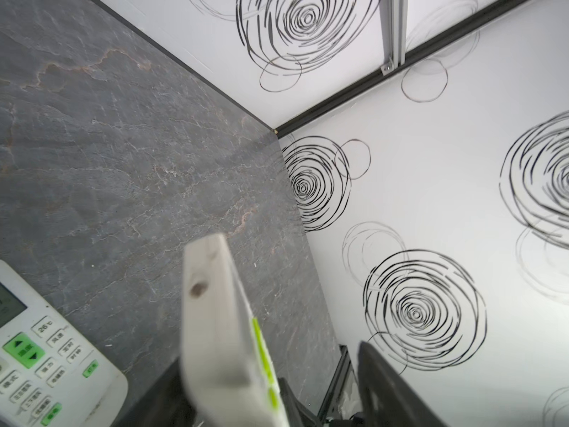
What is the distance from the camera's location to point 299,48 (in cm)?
58.3

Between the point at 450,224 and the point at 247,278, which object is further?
the point at 450,224

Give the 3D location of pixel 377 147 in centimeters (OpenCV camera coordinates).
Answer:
(29.3, -19.4, 76.2)

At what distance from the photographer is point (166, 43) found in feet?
1.500

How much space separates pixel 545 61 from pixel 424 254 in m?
0.531

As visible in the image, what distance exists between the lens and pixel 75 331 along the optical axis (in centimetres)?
18.8

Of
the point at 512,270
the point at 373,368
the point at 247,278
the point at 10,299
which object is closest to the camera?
the point at 373,368

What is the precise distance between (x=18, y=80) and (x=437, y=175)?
834 mm

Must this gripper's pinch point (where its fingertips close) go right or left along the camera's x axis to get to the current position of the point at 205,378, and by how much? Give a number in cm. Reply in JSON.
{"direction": "left", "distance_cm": 1.7}

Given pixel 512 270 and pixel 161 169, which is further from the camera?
pixel 512 270

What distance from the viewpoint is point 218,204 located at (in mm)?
427

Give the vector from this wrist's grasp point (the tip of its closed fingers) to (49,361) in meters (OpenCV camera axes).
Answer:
(-0.169, 0.048, 0.075)

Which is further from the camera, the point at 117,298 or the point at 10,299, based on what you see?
the point at 117,298

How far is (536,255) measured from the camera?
0.601 meters

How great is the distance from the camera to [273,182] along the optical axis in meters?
0.681

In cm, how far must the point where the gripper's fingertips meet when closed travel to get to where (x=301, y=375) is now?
47.9

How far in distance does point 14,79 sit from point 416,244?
0.830m

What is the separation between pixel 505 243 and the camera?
2.054ft

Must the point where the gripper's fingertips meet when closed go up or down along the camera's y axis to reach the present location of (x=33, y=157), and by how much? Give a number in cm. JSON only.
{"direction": "up", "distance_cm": 10.0}

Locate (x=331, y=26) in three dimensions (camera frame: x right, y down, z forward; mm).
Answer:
(106, -398, 553)

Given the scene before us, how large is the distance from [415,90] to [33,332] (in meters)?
0.903

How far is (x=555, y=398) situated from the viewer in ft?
1.893

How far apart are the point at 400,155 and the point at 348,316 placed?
1.650 feet

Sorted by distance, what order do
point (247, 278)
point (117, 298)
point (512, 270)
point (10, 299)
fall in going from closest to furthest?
point (10, 299)
point (117, 298)
point (247, 278)
point (512, 270)

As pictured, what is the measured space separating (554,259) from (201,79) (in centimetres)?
92.8

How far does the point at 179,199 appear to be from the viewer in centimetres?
35.1

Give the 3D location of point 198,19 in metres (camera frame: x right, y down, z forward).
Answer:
(-0.159, -0.335, 0.443)
